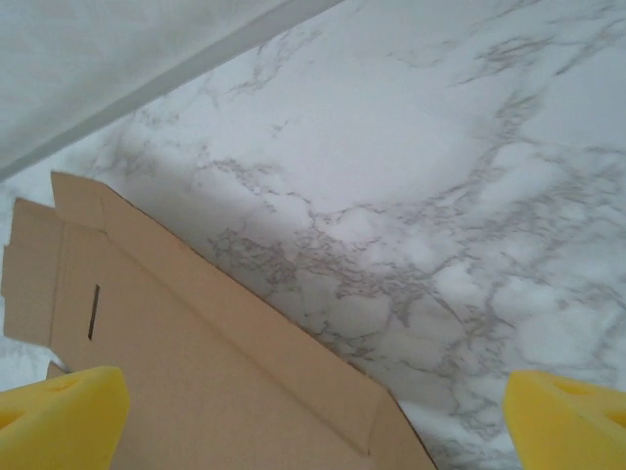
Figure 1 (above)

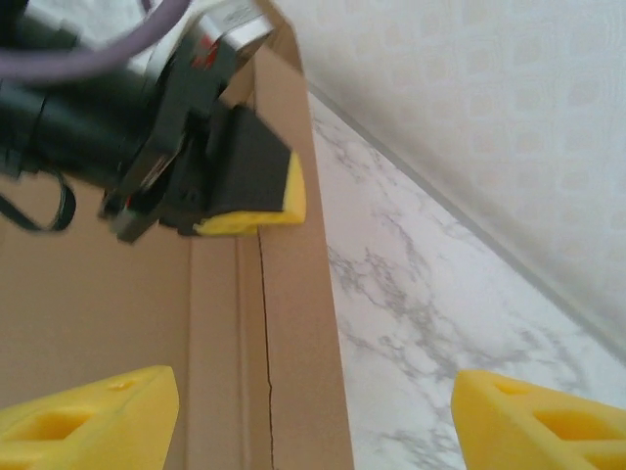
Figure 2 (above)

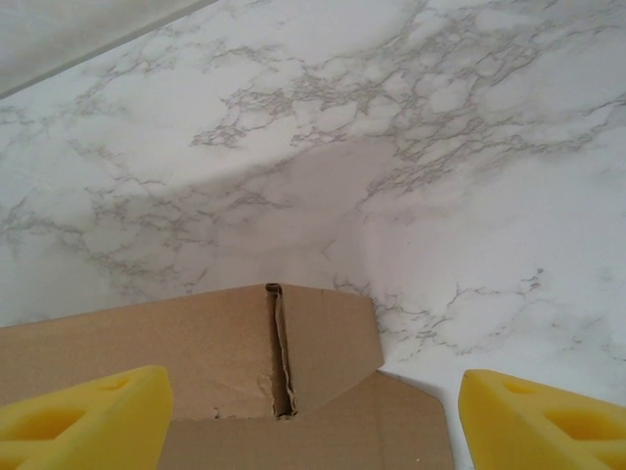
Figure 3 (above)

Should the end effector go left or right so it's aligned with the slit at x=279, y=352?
left

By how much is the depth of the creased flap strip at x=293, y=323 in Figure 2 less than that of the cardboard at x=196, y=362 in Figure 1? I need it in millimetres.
79 mm

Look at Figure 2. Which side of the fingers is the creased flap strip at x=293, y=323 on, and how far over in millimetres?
left by 11 mm

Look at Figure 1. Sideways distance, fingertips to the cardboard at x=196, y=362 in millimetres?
left by 85 mm

